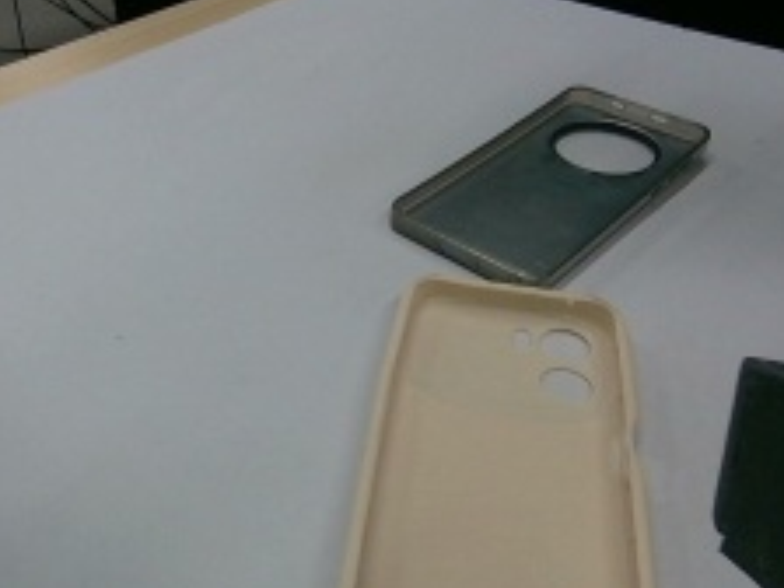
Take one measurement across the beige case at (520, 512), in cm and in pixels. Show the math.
Physical size ≈ 8.8 cm
Endpoints: (355, 512), (645, 512)
Apparent size = 645 - 355 = 290 px
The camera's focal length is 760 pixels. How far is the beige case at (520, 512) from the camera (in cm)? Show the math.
Distance from the camera = focal length × physical size / apparent size = 760 × 8.8 / 290 = 23.1 cm
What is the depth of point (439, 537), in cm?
22.7
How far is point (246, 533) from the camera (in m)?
0.228
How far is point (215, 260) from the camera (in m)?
0.333
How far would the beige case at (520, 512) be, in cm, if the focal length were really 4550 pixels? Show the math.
Distance from the camera = focal length × physical size / apparent size = 4550 × 8.8 / 290 = 138.1 cm
